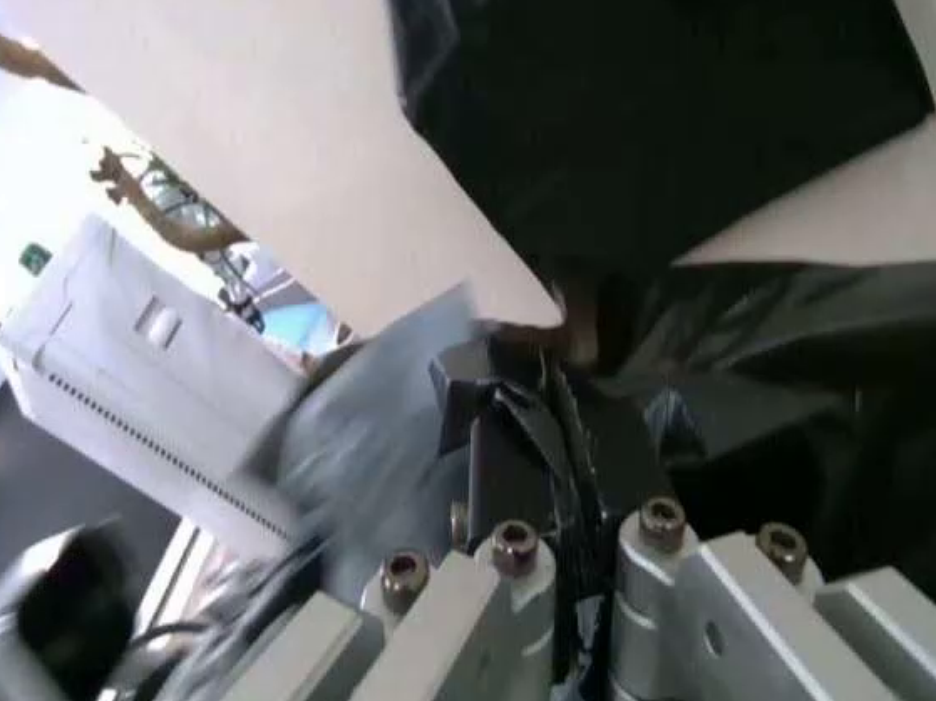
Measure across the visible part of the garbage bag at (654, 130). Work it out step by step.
True span ≈ 35.6 cm
Edges: (417, 130), (903, 130)
Apparent span = 903 − 417 = 486 px
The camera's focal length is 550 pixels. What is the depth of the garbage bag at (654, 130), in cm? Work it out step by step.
Distance from the camera = focal length × true span ÷ apparent span = 550 × 35.6 ÷ 486 = 40.3 cm
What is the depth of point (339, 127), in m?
0.580
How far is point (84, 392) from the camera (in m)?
1.141
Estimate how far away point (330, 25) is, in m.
0.501
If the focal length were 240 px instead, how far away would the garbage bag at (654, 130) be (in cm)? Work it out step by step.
Distance from the camera = focal length × true span ÷ apparent span = 240 × 35.6 ÷ 486 = 17.6 cm
